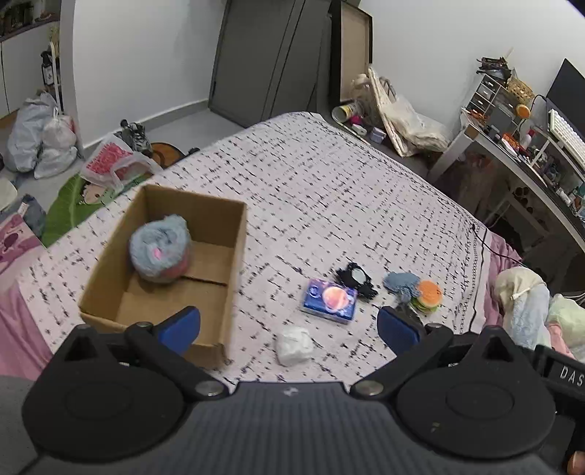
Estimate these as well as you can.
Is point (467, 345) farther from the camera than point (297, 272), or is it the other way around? Point (297, 272).
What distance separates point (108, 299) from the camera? 26.7 centimetres.
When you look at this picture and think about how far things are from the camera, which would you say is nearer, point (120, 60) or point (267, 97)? Point (120, 60).
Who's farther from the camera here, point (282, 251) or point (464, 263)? Point (464, 263).
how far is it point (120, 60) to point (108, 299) 126.4 centimetres.
